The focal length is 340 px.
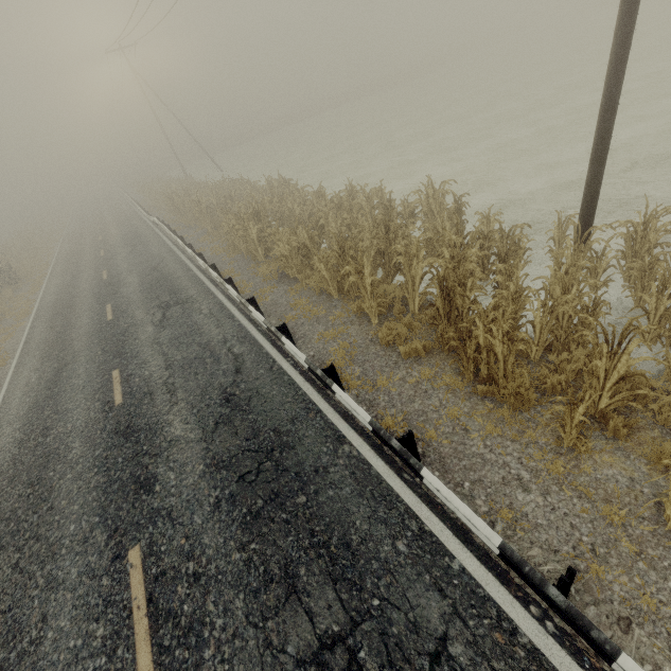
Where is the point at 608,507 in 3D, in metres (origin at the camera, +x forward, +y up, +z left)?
(3.91, -1.98, -3.16)

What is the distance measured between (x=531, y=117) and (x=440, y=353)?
2127cm

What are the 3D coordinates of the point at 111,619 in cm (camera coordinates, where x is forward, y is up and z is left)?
(447, -374, 294)

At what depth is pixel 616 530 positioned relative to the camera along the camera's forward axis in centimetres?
386

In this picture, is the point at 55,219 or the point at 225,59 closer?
the point at 55,219

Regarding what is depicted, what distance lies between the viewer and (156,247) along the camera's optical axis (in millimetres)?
19197

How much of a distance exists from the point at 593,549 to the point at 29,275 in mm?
33559

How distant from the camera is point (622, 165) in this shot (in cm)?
1169

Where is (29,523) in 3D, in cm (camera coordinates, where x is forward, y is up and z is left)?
(622, -344, 561)

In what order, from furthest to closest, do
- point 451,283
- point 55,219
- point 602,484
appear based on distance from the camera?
1. point 55,219
2. point 451,283
3. point 602,484

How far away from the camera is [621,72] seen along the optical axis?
18.4 feet

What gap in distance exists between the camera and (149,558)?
4.97 m

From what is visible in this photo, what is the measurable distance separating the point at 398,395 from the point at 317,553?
9.49 ft

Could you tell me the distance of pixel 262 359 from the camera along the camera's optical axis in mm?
8058

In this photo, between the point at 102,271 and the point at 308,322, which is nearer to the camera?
the point at 308,322

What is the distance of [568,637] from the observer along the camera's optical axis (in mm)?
3293

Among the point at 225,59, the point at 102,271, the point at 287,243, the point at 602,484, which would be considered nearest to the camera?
the point at 602,484

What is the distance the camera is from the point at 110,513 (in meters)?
5.80

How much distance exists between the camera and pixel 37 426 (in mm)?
8617

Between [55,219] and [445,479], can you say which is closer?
[445,479]

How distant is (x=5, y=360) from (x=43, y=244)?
27.9 m
